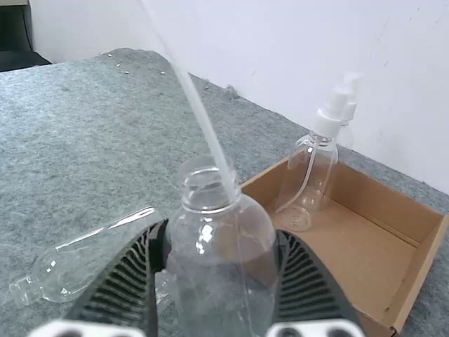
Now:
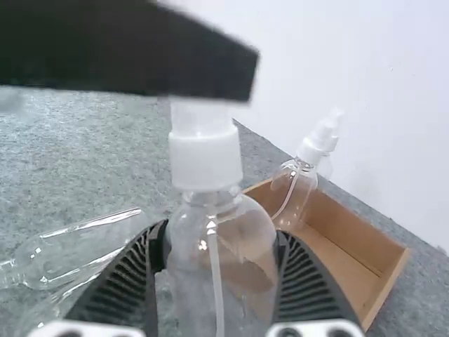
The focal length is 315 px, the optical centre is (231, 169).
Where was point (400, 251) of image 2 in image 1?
[439, 219]
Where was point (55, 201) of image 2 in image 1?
[70, 208]
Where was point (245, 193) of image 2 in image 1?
[261, 177]
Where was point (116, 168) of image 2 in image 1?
[127, 166]
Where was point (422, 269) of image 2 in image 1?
out of view
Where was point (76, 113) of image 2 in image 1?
[82, 115]
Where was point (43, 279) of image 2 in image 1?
[64, 290]
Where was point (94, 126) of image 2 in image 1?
[101, 126]
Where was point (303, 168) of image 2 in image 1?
[320, 142]
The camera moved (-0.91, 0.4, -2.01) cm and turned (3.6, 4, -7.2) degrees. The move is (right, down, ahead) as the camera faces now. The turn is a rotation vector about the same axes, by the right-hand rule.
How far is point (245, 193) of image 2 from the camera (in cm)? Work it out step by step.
Match in image 1: (261, 177)
Lens distortion: small
Corrected for the turn = (261, 177) rotated by (-3.6, -4, 7.2) degrees = (237, 199)
Shift in x = 237 − 245 = -8 px, too small to triangulate
Depth by eye ≈ 32.3 cm
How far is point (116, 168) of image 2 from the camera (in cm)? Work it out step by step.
Match in image 1: (127, 166)
Lens distortion: small
Corrected for the turn = (127, 166) rotated by (-3.6, -4, 7.2) degrees = (102, 171)
Shift in x = 102 − 116 = -14 px
Pixels from centre = 102 − 231 = -129 px
Depth = (focal length × move right − pixels from centre × move ahead) / shift = (315 × (-0.91) − (-129) × (-2.01)) / (-14) = (-286.65 − 259.29) / (-14) = -545.94 / (-14) = 39.0 cm
